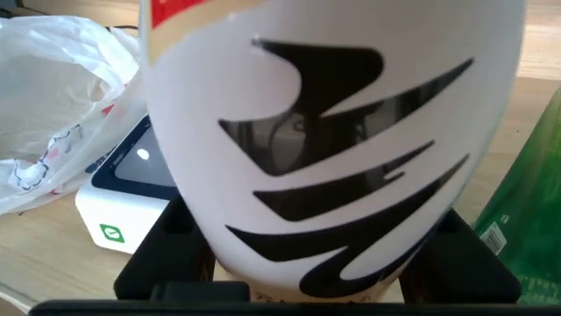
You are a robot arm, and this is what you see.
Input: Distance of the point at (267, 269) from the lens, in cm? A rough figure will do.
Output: 7 centimetres.
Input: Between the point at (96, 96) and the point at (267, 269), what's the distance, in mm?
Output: 451 millimetres.
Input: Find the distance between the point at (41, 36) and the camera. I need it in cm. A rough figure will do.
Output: 37 centimetres.
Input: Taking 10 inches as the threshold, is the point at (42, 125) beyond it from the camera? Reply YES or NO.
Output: YES.
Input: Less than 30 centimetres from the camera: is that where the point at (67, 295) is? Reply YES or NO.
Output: YES.
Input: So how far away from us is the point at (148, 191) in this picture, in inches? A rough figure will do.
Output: 8 inches.
